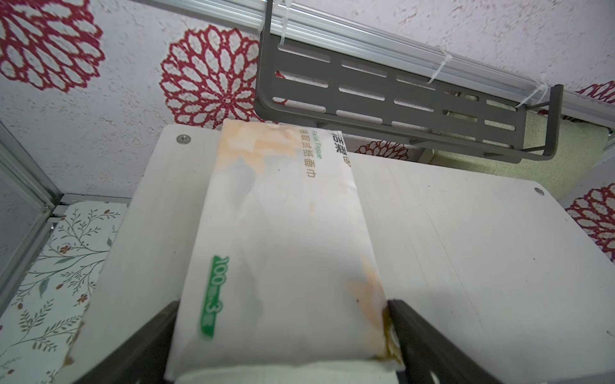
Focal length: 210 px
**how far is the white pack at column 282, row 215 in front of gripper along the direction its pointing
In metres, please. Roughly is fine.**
About 0.02 m.

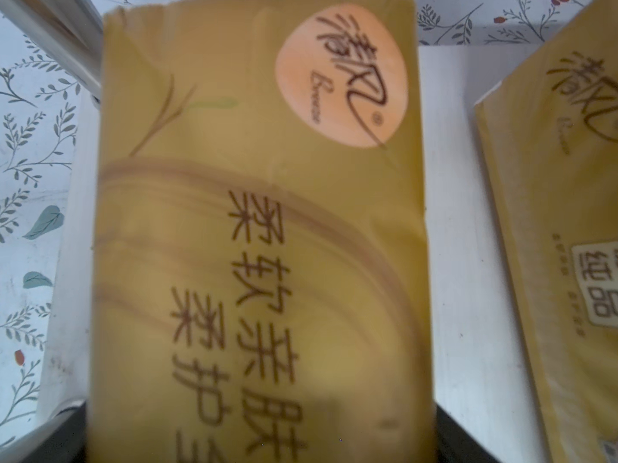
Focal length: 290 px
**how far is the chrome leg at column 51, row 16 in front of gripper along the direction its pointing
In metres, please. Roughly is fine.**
About 0.06 m.

